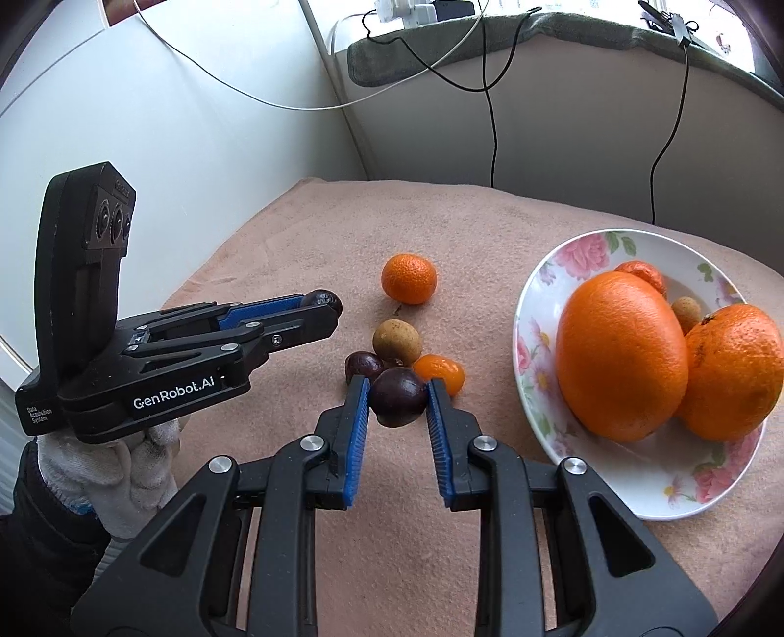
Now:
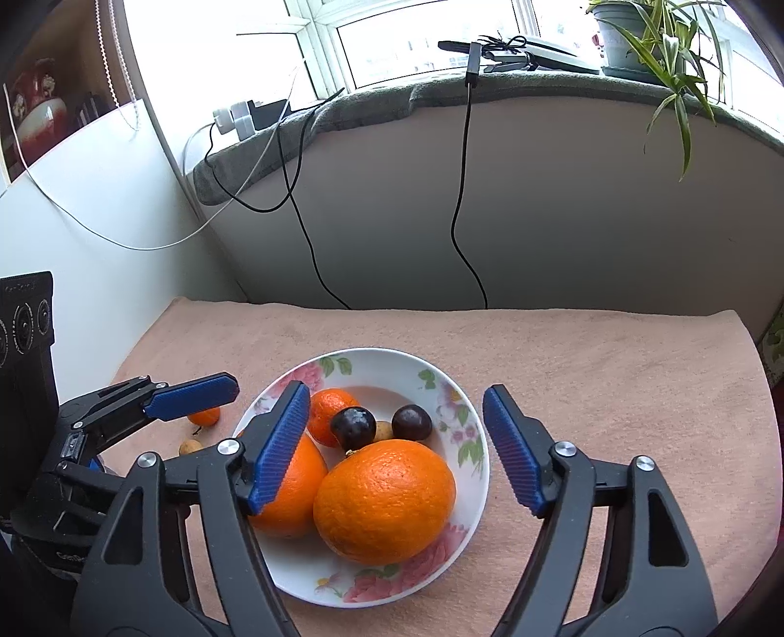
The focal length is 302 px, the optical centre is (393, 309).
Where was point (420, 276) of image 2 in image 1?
[602, 201]
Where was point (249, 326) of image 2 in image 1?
[448, 200]
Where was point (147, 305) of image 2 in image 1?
[269, 179]
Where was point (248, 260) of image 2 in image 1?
[396, 153]
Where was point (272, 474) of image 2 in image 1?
on the gripper
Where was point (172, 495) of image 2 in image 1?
on the gripper
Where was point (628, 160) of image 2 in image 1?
out of view
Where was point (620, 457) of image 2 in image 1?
out of view
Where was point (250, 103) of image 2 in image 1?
out of view
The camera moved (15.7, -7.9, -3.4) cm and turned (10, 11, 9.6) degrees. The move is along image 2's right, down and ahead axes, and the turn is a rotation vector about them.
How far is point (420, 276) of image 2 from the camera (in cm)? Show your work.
Match in image 1: (602, 201)
Lens distortion: too large to triangulate
Estimated depth ≈ 42.8 cm
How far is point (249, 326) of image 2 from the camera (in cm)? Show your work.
Match in image 1: (448, 200)
Lens distortion: too large to triangulate
Estimated depth ≈ 33.4 cm
